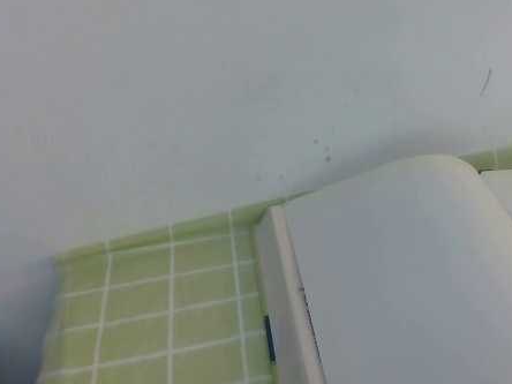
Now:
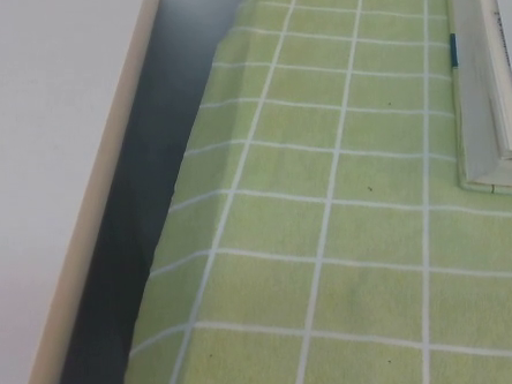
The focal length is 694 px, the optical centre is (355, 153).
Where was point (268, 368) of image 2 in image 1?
out of view
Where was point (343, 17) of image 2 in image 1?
[155, 324]
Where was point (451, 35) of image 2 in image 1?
[265, 317]
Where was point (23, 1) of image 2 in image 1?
out of view
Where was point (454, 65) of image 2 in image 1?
[273, 358]
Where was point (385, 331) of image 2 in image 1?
out of view
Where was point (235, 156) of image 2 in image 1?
out of view
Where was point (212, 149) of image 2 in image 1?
out of view
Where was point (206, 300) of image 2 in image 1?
out of view
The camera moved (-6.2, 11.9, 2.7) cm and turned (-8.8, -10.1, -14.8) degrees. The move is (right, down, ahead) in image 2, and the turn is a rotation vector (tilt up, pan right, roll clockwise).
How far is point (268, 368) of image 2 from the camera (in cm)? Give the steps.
In image 1: out of view, so can't triangulate
Estimated depth ≈ 29.9 cm
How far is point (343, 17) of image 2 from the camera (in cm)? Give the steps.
In image 1: (155, 324)
Lens distortion: small
Without the rotation = (155, 324) rotated by (8.8, 10.1, 14.8) degrees = (263, 173)
Shift in y = 173 − 17 = 156 px
Pixels from centre = 173 − 153 = 20 px
Depth = (focal length × move down − pixels from centre × move ahead) / shift = (694 × 11.9 − 20 × 2.7) / 156 = (8258.6 − 54) / 156 = 8204.6 / 156 = 52.6 cm
